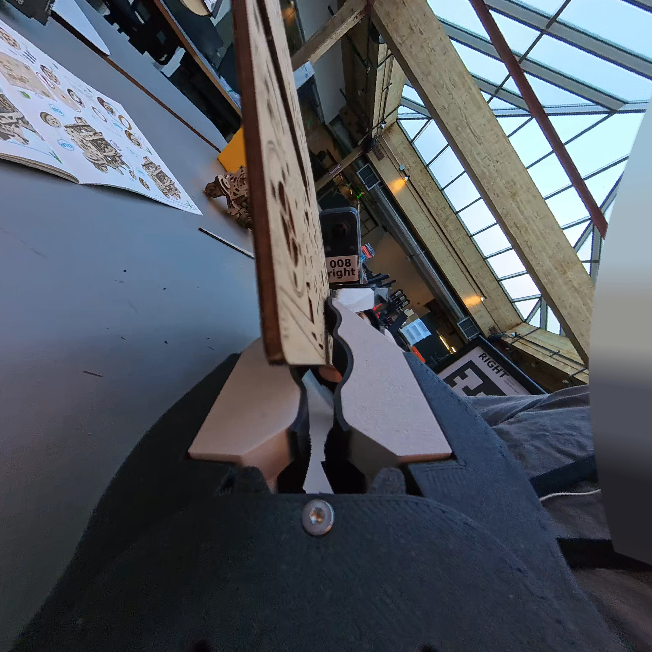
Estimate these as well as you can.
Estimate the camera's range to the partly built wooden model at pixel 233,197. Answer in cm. 38.0 cm
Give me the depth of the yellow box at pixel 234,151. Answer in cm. 54.8 cm
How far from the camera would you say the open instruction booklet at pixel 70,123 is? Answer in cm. 19.8 cm
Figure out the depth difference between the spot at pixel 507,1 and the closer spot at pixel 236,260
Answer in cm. 354.9 cm
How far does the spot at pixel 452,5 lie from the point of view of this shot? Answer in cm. 418.6 cm
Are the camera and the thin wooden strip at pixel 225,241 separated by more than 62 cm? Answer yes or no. No
